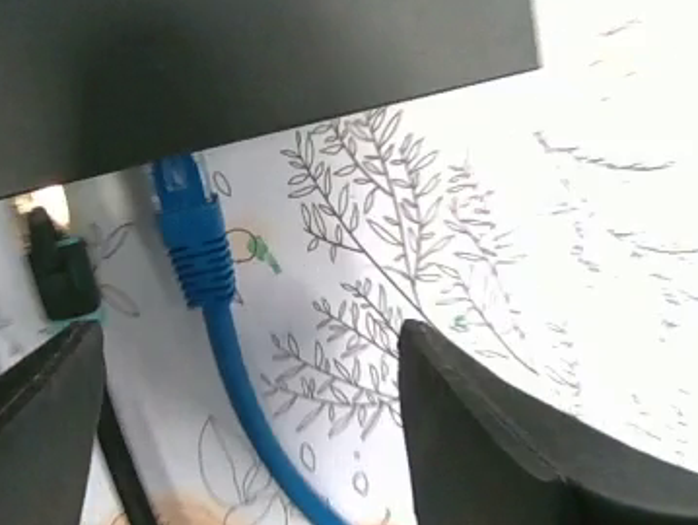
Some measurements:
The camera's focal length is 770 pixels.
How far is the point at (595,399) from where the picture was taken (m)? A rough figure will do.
0.20 m or so.
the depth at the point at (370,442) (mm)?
About 191 mm from the camera.
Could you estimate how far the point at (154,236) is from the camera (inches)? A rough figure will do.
7 in or so.
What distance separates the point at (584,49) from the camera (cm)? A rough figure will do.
I'd estimate 17 cm.
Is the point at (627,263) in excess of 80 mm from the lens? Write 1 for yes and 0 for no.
1
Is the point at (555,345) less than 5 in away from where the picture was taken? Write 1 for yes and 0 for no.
0
